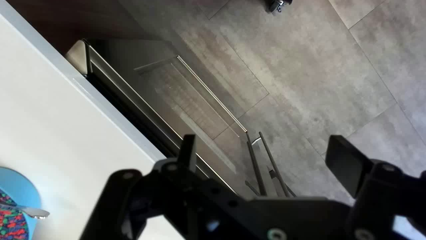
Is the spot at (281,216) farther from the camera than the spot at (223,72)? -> no
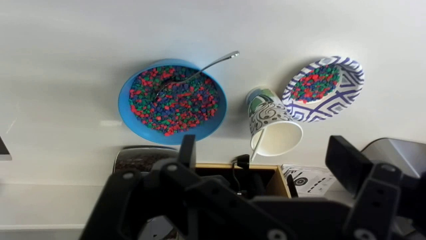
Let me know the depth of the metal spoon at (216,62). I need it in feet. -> 1.3
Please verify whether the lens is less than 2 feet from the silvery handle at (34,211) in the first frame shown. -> yes
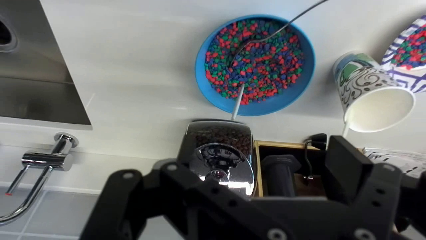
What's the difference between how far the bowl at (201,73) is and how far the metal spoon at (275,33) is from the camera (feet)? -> 0.2
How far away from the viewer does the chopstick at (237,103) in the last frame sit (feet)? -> 1.3
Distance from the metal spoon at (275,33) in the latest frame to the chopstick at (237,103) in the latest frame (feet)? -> 0.4
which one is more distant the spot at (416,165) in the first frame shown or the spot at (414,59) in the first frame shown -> spot at (416,165) in the first frame shown
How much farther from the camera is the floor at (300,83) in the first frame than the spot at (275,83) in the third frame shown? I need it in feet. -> 3.1
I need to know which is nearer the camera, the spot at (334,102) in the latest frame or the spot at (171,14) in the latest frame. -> spot at (171,14) in the latest frame
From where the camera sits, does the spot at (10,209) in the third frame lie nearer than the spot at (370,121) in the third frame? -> no
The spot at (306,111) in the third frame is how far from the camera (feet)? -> 1.6
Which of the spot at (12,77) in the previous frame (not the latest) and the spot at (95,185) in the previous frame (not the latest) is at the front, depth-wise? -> spot at (12,77) in the previous frame (not the latest)
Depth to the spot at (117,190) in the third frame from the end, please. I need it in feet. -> 0.3
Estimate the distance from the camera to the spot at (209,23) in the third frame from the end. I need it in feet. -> 4.2
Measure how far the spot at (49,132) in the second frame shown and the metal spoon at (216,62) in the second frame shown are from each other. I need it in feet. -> 1.2
